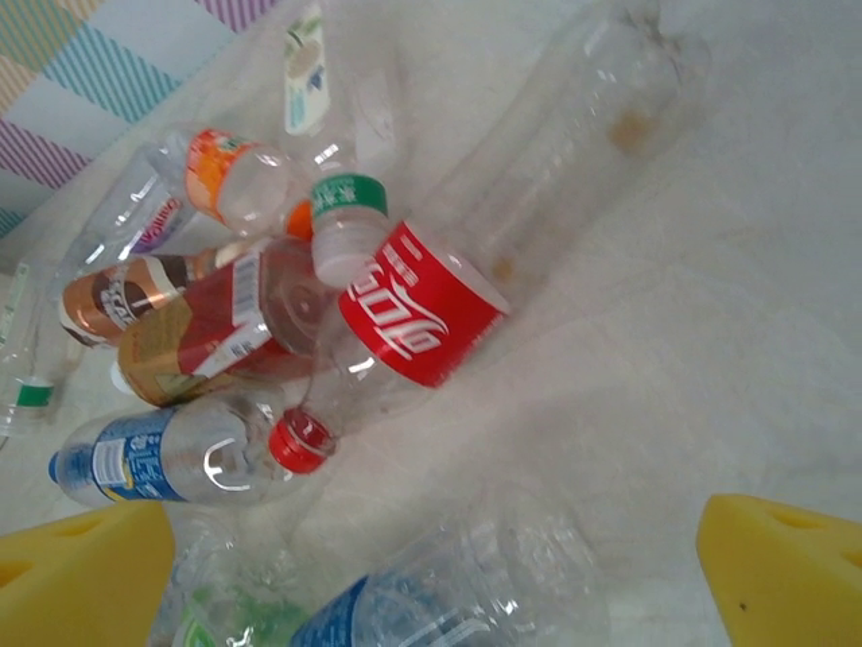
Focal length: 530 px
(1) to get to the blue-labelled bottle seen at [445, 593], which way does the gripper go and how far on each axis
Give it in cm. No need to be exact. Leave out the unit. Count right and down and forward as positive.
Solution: (1, 11, 7)
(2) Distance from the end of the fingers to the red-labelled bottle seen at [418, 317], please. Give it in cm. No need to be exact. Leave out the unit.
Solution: 12
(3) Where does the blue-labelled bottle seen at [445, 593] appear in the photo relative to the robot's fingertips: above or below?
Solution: below
